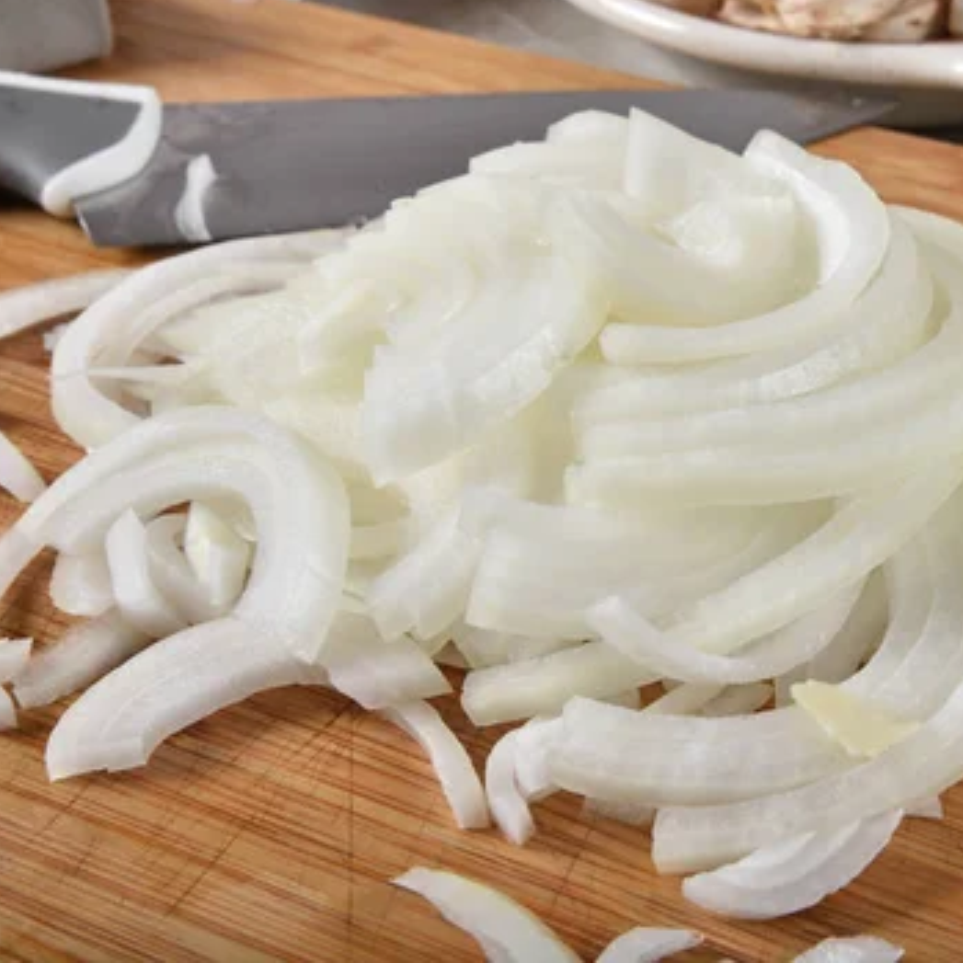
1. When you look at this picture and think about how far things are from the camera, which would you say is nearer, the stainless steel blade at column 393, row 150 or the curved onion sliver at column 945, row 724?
the curved onion sliver
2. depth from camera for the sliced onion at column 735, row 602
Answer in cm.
36.8 centimetres
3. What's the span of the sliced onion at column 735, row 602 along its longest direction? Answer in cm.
7.7 centimetres
